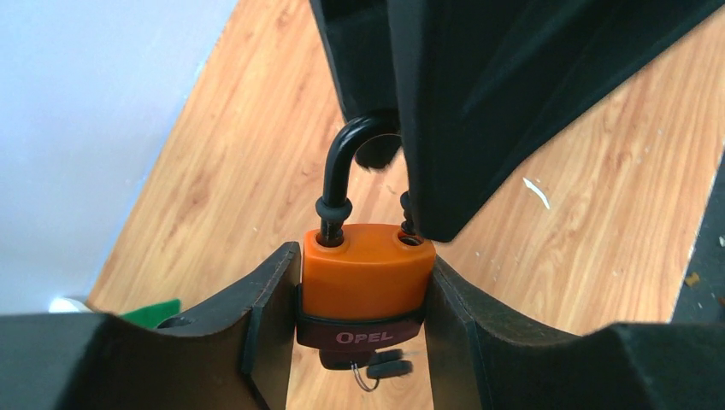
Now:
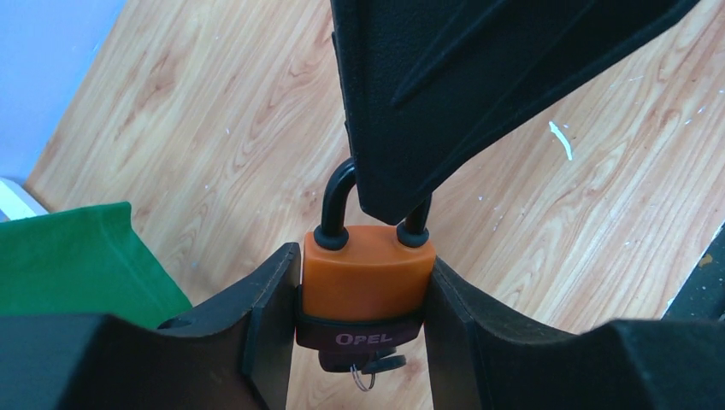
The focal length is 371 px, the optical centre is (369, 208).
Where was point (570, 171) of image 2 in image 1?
[550, 218]
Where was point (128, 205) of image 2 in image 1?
[178, 302]
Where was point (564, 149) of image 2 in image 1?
[541, 199]
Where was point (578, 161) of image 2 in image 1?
[555, 208]
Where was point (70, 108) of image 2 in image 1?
[124, 230]
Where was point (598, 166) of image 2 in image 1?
[572, 209]
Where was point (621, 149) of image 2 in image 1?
[589, 191]
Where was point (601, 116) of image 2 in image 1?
[566, 167]
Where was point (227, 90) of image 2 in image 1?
[252, 195]
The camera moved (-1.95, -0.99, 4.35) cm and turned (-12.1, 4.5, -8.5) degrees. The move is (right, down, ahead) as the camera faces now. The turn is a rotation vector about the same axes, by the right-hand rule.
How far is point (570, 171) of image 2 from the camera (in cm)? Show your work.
Match in image 1: (550, 218)
Lens distortion: small
Corrected for the turn = (550, 218) rotated by (12.1, -4.5, 8.5) degrees = (519, 164)
Parallax in x = 519 - 570 = -51 px
Pixels from centre = 519 - 369 = 150 px
Depth = (focal length · move right - pixels from centre · move ahead) / parallax = (371 · (-1.95) - 150 · 4.35) / (-51) = (-723.45 - 652.5) / (-51) = -1375.95 / (-51) = 27.0 cm
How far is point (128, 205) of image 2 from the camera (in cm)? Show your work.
Match in image 1: (178, 302)
Lens distortion: small
Corrected for the turn = (178, 302) rotated by (12.1, -4.5, 8.5) degrees = (138, 193)
Parallax in y = 193 - 205 = -12 px
Pixels from centre = 193 - 208 = -15 px
Depth = (focal length · move down - pixels from centre · move ahead) / parallax = (371 · (-0.99) - (-15) · 4.35) / (-12) = (-367.29 - (-65.25)) / (-12) = -302.04 / (-12) = 25.2 cm
